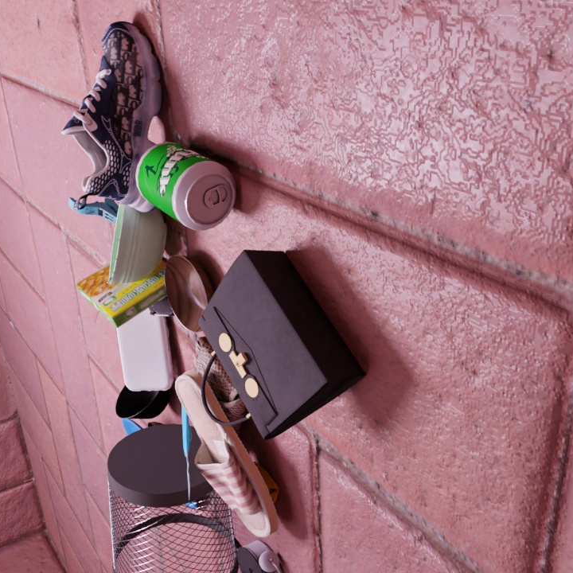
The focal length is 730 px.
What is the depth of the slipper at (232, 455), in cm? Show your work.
Edges: (176, 380), (268, 536)
Actual size across the line of sight ~ 26.3 cm
Size in the image = sqrt((268 - 176)**2 + (536 - 380)**2) = 181 px
Distance = focal length * actual size / size in the image = 730 * 26.3 / 181 = 106.1 cm
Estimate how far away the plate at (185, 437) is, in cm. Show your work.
Edges: (122, 418), (196, 507)
Actual size across the line of sight ~ 22.5 cm
Size in the image = sqrt((196 - 122)**2 + (507 - 418)**2) = 116 px
Distance = focal length * actual size / size in the image = 730 * 22.5 / 116 = 141.6 cm
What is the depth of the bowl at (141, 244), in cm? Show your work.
Edges: (126, 204), (115, 284)
Actual size across the line of sight ~ 12.5 cm
Size in the image = sqrt((126 - 115)**2 + (284 - 204)**2) = 81 px
Distance = focal length * actual size / size in the image = 730 * 12.5 / 81 = 112.7 cm
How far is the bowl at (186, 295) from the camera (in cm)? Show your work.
Edges: (188, 258), (188, 329)
Actual size across the line of sight ~ 10.6 cm
Size in the image = 329 - 258 = 71 px
Distance = focal length * actual size / size in the image = 730 * 10.6 / 71 = 109.0 cm
